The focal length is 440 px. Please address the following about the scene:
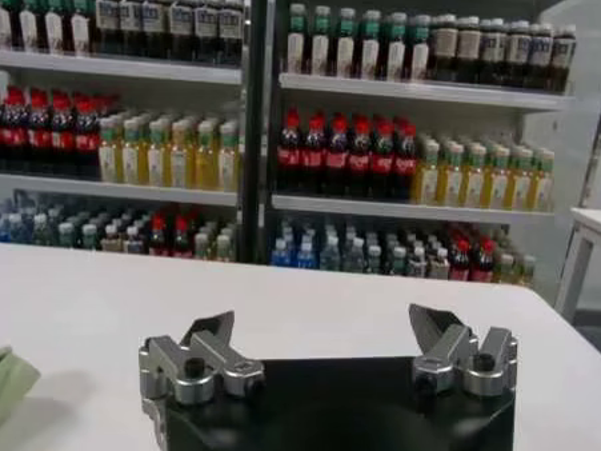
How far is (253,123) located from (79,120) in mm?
548

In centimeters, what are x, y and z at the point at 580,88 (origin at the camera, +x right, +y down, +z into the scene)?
(82.3, -40.1, 126.3)

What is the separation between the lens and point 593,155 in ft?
3.945

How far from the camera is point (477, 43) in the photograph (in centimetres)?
126.9

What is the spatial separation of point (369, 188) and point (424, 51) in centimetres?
43.2

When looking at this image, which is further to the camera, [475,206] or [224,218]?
[224,218]

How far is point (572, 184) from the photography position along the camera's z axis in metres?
1.278

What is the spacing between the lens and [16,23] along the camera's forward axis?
51.26 inches

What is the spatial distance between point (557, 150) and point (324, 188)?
74.2 cm

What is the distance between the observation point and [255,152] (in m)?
1.255

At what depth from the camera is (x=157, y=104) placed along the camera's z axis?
5.308ft

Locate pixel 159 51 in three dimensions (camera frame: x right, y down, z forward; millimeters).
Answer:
(-420, -517, 1322)

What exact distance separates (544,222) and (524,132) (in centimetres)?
42.2

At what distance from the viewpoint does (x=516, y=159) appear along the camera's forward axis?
132.3 centimetres

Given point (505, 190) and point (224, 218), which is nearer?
point (505, 190)

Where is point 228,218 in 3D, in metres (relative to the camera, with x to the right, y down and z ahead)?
(-0.257, -0.026, 1.593)

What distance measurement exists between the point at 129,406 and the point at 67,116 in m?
1.226

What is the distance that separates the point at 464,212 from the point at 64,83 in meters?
1.451

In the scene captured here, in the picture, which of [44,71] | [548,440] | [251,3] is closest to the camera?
[548,440]

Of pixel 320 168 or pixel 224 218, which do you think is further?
pixel 224 218

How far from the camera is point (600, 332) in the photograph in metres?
2.097

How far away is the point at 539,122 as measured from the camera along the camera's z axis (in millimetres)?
1487

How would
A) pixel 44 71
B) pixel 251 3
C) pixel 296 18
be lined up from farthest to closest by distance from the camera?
pixel 44 71 → pixel 296 18 → pixel 251 3
